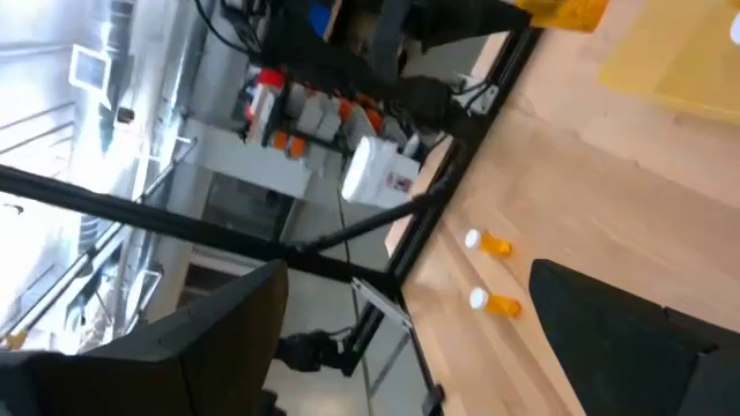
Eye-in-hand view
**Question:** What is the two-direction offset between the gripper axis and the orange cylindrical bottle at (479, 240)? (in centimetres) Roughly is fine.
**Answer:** right 13 cm, down 16 cm

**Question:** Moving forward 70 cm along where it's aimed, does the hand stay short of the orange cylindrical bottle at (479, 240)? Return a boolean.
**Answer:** false

